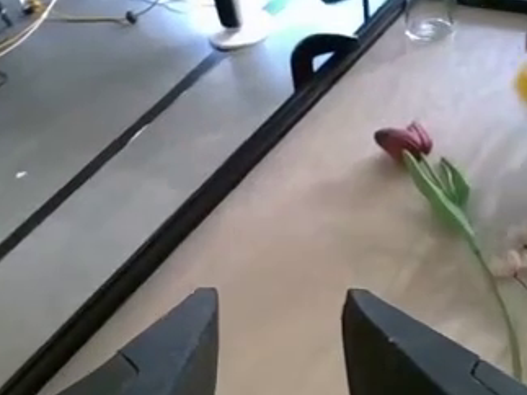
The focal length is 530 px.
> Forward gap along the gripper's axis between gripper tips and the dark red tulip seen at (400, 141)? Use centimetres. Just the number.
39.6
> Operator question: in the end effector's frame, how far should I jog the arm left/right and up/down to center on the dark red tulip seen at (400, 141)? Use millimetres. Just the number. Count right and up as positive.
(+152, -37)
